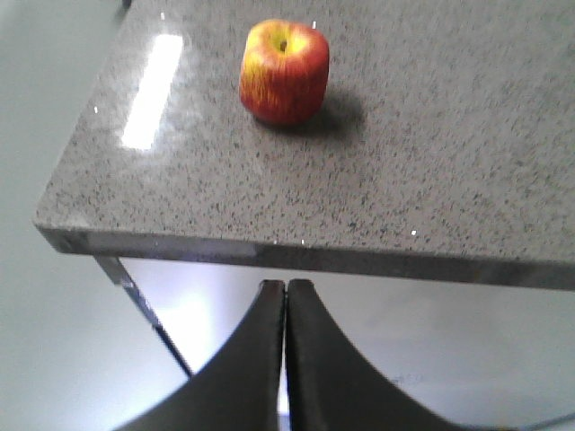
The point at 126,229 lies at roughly 28.6 cm from the camera.
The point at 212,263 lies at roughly 31.2 cm from the camera.
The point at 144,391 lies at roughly 108.4 cm from the camera.
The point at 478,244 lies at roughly 28.4 cm from the camera.
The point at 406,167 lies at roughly 31.6 cm from the camera.
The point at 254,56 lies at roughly 29.3 cm from the camera.
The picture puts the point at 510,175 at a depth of 31.4 cm.
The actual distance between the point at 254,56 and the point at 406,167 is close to 13.1 cm.
